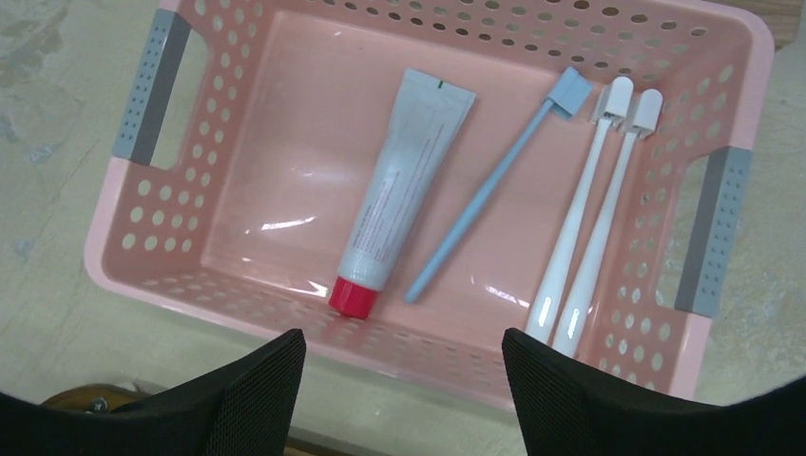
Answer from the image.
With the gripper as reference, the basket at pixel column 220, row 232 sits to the left.
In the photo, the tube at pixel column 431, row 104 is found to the right of the gripper.
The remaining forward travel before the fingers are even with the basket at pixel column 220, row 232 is thirteen centimetres.
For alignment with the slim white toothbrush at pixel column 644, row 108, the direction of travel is right.
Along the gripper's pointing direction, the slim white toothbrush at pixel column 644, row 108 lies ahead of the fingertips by fifteen centimetres.
